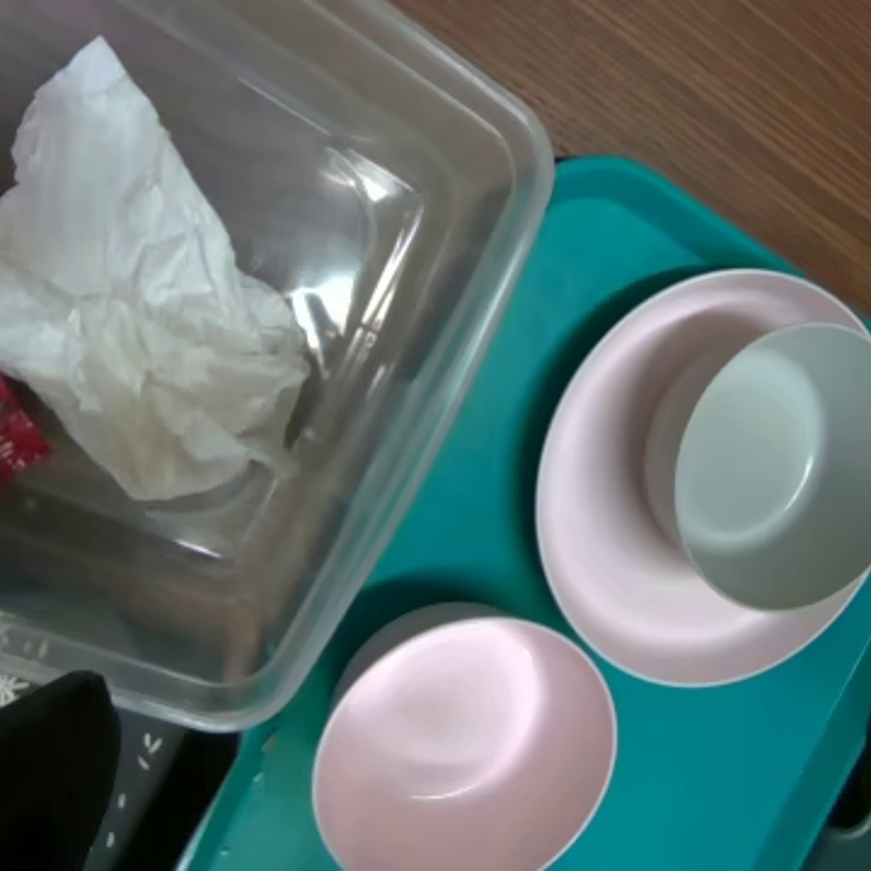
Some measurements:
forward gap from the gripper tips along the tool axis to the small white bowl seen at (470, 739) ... 17.7 centimeters.
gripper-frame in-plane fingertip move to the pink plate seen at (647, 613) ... Right: 6.9 centimeters, down: 15.7 centimeters.
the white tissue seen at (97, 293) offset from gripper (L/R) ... Left: 12.2 centimeters.
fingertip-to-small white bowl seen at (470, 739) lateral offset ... Left: 1.1 centimeters.
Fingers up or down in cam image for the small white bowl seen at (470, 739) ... Down.
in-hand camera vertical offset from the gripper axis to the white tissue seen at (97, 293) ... Up: 0.6 centimeters.
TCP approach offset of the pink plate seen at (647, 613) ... 21.6 centimeters.
